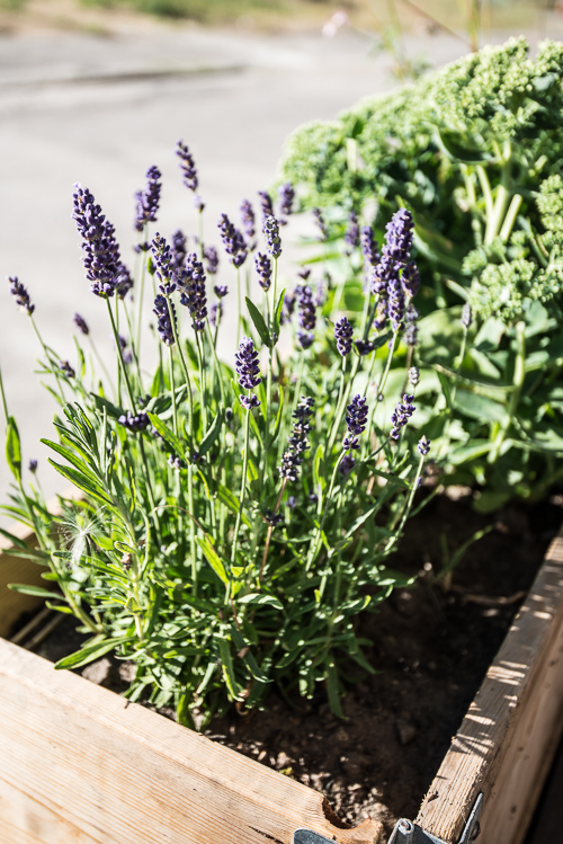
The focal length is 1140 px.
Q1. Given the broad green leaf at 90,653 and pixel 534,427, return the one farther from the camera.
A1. pixel 534,427

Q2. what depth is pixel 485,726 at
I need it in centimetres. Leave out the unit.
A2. 56

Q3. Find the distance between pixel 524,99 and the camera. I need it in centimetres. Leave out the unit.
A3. 64

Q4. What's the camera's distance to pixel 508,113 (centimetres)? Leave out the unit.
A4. 63

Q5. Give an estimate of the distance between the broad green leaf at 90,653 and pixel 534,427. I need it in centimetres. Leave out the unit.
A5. 31

